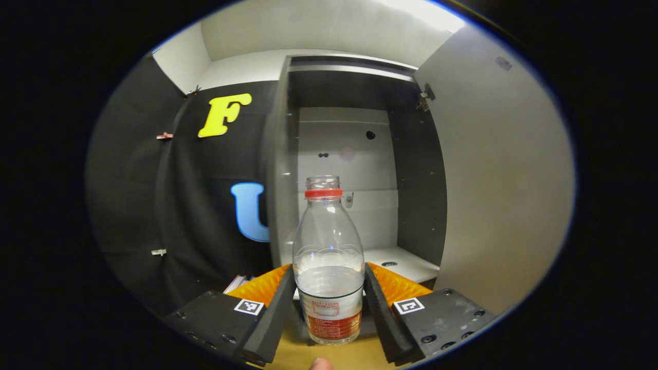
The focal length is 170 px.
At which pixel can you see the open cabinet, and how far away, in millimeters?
(354, 169), 566 millimeters

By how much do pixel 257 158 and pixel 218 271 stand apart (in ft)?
2.254

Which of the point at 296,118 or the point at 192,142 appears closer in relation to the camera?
the point at 296,118

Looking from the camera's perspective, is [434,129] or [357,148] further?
[357,148]

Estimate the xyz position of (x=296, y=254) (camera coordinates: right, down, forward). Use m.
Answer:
(-0.024, 0.057, 0.112)

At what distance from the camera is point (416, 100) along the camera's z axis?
1.222 feet

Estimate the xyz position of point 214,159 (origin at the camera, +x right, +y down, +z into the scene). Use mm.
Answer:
(-557, -157, 655)

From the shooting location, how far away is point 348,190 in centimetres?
55.4

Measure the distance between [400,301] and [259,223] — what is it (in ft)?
2.272

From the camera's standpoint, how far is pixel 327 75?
337 mm

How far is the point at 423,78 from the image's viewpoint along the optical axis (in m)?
0.291

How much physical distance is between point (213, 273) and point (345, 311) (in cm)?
87.5

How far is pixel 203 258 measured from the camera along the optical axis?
0.585 meters

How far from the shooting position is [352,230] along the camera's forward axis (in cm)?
11.7

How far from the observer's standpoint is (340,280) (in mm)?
97

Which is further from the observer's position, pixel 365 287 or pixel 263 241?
pixel 263 241

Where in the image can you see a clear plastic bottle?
(328,267)

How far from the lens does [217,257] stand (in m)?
0.603

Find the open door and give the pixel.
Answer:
(503, 190)

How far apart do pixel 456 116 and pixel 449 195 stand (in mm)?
195
